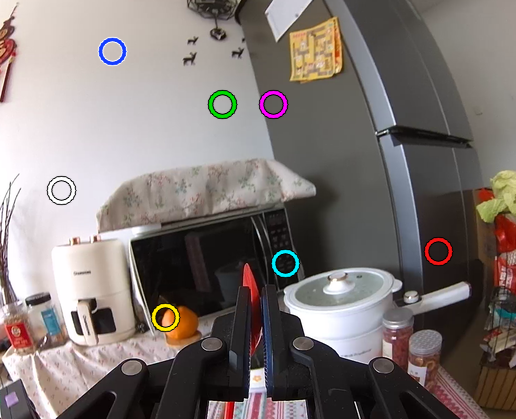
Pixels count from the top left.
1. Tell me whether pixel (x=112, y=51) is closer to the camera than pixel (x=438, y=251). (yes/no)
no
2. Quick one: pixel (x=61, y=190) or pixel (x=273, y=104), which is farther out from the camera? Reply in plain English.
Between pixel (x=273, y=104) and pixel (x=61, y=190), the more distant from the lens is pixel (x=273, y=104).
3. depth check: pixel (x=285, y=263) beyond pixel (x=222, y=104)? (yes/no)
no
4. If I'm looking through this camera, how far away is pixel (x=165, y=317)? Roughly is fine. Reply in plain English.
Along the camera's viewing axis, pixel (x=165, y=317) is 50cm out.
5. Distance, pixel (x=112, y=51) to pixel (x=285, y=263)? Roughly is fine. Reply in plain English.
The distance from pixel (x=112, y=51) to pixel (x=285, y=263) is 120cm.
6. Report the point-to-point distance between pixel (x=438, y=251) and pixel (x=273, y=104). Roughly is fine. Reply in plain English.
In the real scene, pixel (x=438, y=251) and pixel (x=273, y=104) are separated by 87cm, point to point.
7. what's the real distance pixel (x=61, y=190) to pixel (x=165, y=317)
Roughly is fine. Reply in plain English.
The actual distance between pixel (x=61, y=190) and pixel (x=165, y=317) is close to 68cm.
